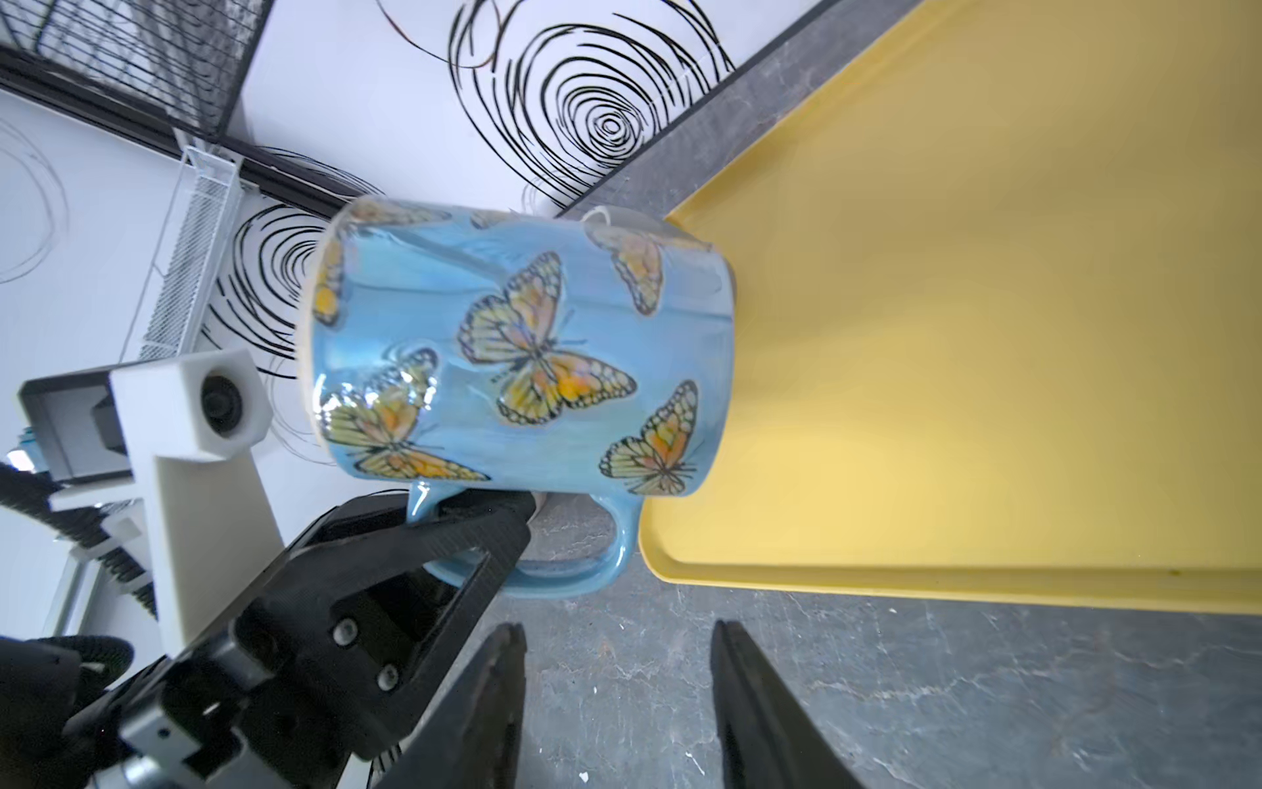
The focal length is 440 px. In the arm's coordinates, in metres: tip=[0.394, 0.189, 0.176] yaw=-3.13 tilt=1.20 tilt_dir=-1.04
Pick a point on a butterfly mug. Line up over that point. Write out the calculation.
Butterfly mug: pixel (514, 352)
Going straight down, the gripper lands at: (918, 634)
Error right in the image ≈ -0.008 m
Error up in the image ≈ 0.063 m
Image right, in the arm's axes = (cos(yaw), sin(yaw)) = (cos(-3.13), sin(-3.13)) = (-1.000, -0.012)
Image up, in the arm's axes = (-sin(yaw), cos(yaw)) = (0.012, -1.000)
Move = error right × image right + error up × image up = -0.008 × (-1.000, -0.012) + 0.063 × (0.012, -1.000) = (0.009, -0.063) m
New position = tip + move = (0.394, 0.189) + (0.009, -0.063) = (0.403, 0.126) m
Distance to move = √(0.009² + (-0.063)²) = 0.064 m
Already lined up (within 0.02 m)? 0.064 ≥ 0.02, so no
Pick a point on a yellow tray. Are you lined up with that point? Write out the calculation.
Yellow tray: pixel (988, 231)
Going straight down, the gripper lands at: (918, 634)
Error right in the image ≈ 0.075 m
Error up in the image ≈ 0.147 m
Image right, in the arm's axes = (cos(yaw), sin(yaw)) = (cos(-3.13), sin(-3.13)) = (-1.000, -0.012)
Image up, in the arm's axes = (-sin(yaw), cos(yaw)) = (0.012, -1.000)
Move = error right × image right + error up × image up = 0.075 × (-1.000, -0.012) + 0.147 × (0.012, -1.000) = (-0.073, -0.148) m
New position = tip + move = (0.394, 0.189) + (-0.073, -0.148) = (0.321, 0.041) m
Distance to move = √((-0.073)² + (-0.148)²) = 0.165 m
Lined up (within 0.02 m)? 0.165 ≥ 0.02, so no
